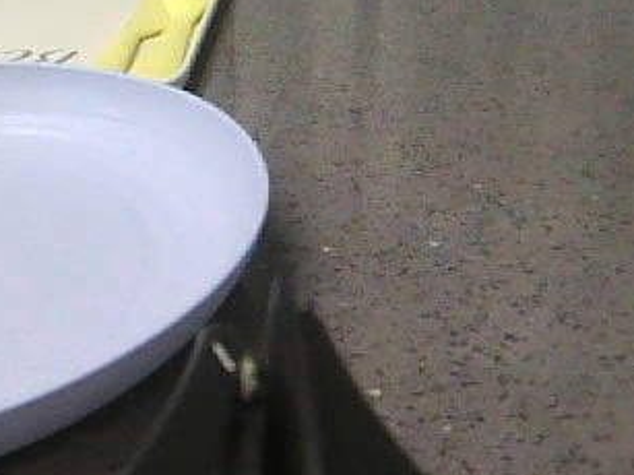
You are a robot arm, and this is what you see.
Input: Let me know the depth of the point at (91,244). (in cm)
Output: 32.7 cm
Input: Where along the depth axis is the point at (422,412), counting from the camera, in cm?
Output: 26.0 cm
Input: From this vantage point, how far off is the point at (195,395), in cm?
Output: 9.6 cm
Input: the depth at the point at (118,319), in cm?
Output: 28.7 cm
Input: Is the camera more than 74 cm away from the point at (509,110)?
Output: nope
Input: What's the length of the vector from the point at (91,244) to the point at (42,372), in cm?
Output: 6.7 cm
